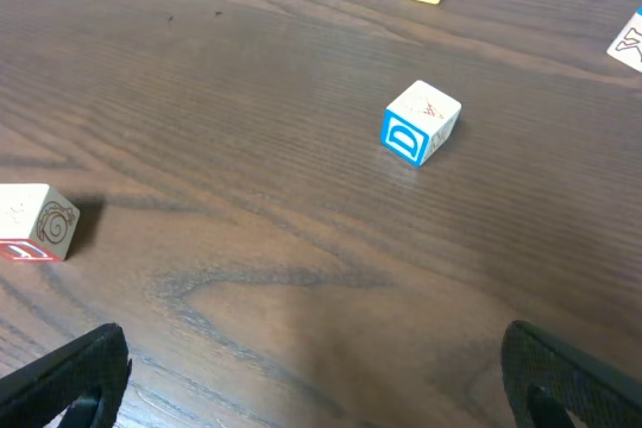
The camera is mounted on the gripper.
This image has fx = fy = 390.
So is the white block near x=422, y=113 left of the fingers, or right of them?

right

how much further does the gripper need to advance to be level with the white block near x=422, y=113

approx. 14.0 centimeters

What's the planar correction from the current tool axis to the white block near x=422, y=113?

6.0 centimeters to the right, 3.3 centimeters up

